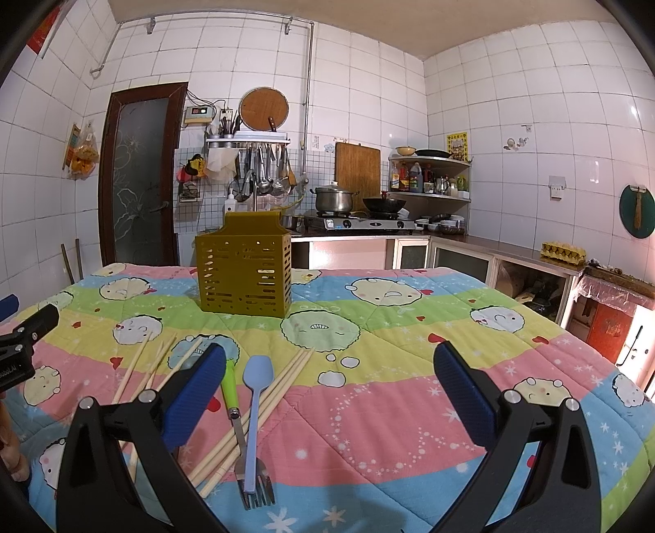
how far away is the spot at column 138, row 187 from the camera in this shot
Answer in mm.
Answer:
1325 mm
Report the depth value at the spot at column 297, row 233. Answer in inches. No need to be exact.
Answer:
56 in
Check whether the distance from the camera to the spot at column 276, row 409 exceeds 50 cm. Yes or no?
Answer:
no
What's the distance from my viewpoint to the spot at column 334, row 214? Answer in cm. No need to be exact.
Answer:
157 cm
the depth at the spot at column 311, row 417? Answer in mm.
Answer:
193 mm
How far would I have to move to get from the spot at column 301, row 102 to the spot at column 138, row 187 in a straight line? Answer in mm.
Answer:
1363 mm
